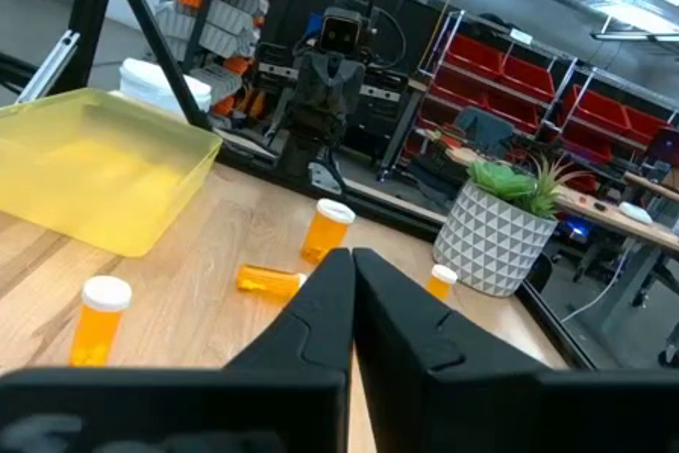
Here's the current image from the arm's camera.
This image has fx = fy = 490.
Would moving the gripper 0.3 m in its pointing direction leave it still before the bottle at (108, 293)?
no
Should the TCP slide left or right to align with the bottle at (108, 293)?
left
